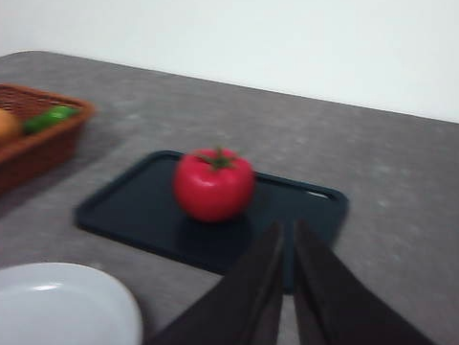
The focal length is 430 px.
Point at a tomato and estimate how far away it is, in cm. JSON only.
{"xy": [212, 183], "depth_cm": 42.1}
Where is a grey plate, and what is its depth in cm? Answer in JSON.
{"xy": [50, 314], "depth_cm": 34.1}
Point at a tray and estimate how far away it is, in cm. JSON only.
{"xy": [126, 210], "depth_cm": 46.7}
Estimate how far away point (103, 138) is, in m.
0.616
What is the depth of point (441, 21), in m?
0.663
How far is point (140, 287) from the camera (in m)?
0.377
